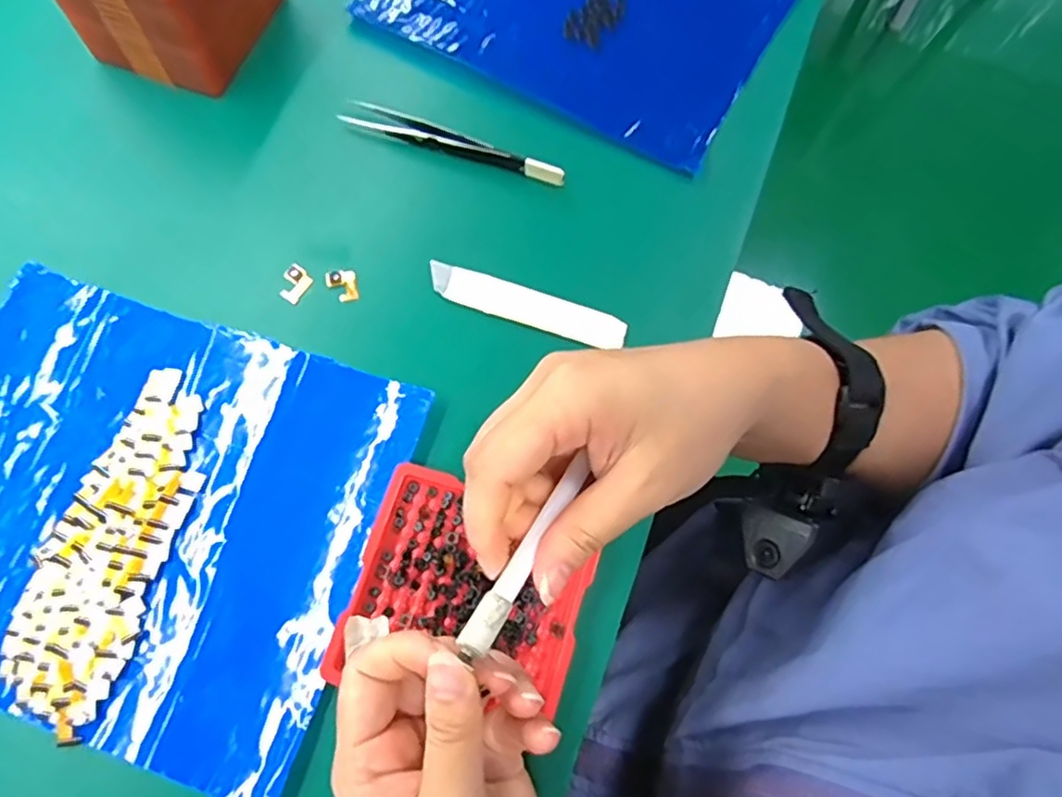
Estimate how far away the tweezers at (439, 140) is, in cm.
34.6
